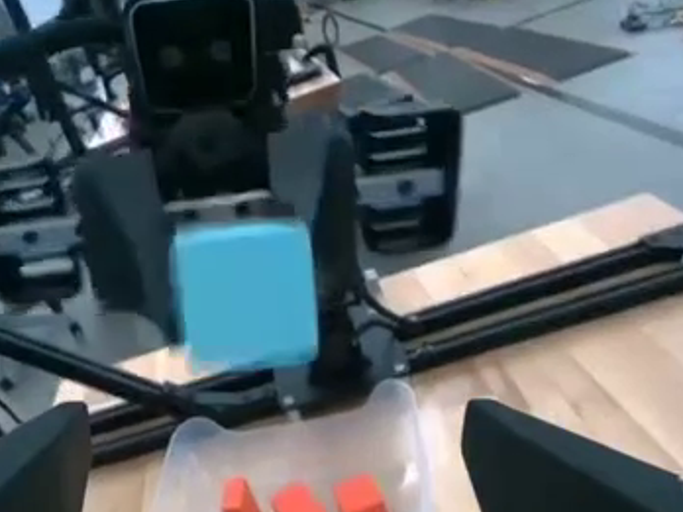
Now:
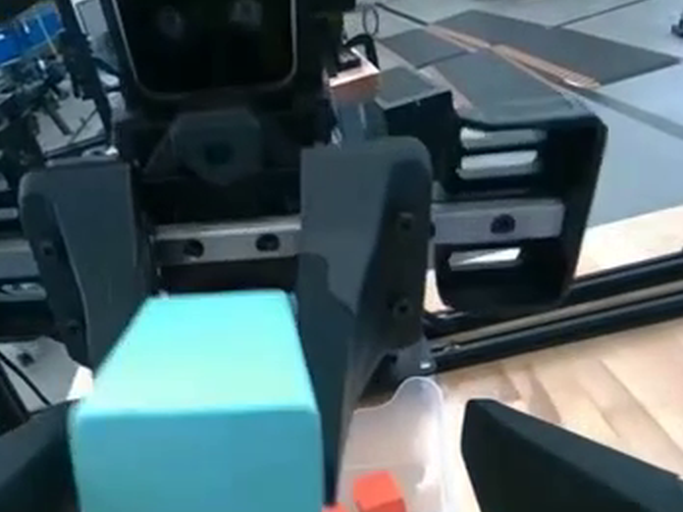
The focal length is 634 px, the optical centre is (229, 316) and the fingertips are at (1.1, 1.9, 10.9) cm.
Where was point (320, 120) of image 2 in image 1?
[274, 121]
